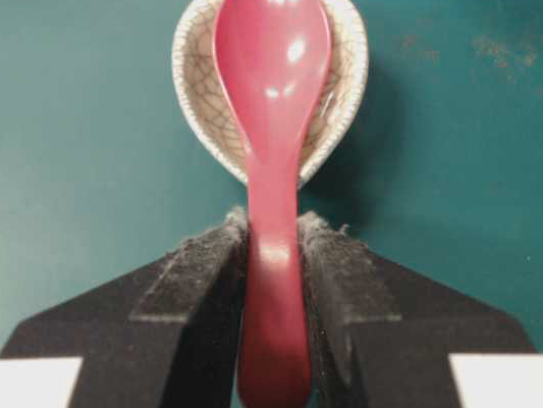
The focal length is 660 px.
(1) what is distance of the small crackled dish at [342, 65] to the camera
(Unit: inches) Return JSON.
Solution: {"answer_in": 8.4}
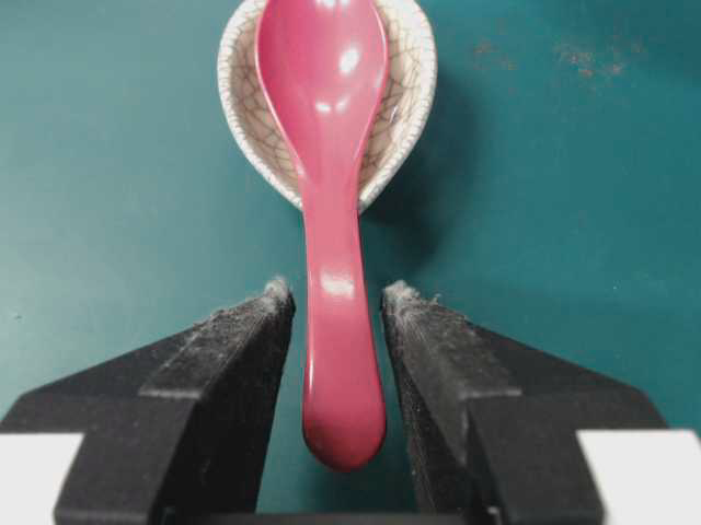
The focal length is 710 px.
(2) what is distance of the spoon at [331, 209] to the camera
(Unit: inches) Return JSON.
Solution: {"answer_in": 7.1}
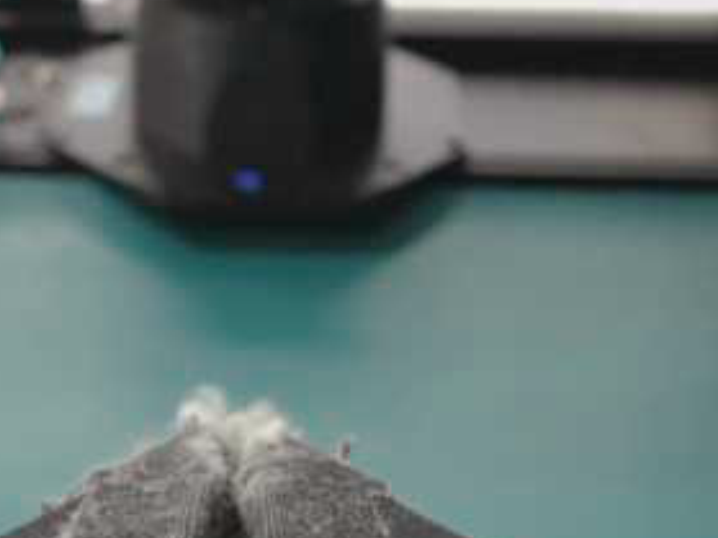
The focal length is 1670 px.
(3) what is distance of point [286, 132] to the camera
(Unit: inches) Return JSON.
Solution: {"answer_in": 31.6}
